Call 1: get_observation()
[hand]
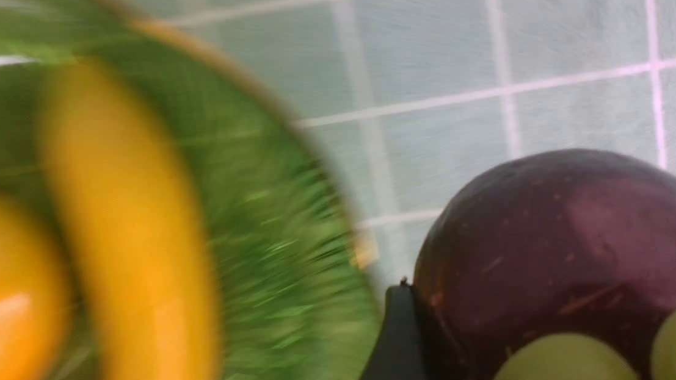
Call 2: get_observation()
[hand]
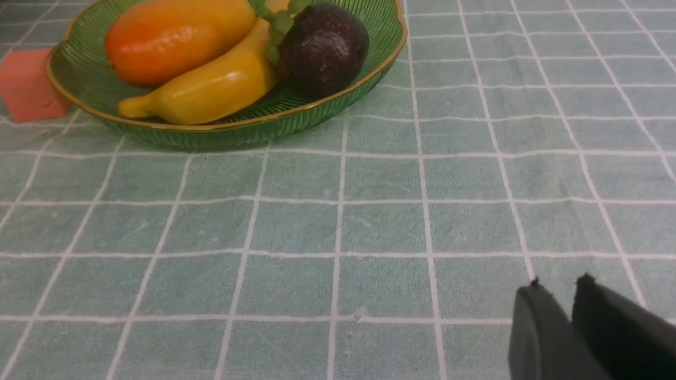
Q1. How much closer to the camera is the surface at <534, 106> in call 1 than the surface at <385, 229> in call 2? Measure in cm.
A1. 11.9 cm.

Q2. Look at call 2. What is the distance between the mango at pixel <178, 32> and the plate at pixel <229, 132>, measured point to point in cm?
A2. Approx. 9.4 cm.

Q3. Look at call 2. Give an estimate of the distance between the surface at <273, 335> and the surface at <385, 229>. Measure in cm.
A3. Approx. 8.5 cm.

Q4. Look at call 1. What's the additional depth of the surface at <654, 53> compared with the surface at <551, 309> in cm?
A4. Approx. 8.6 cm.

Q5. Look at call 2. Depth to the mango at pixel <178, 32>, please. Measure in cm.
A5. Approx. 36.8 cm.

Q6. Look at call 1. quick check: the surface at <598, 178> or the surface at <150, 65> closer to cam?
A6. The surface at <598, 178>.

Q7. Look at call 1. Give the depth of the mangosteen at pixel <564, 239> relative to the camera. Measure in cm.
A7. Approx. 8.9 cm.

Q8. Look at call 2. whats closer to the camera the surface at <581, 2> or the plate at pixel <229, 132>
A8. The plate at pixel <229, 132>.

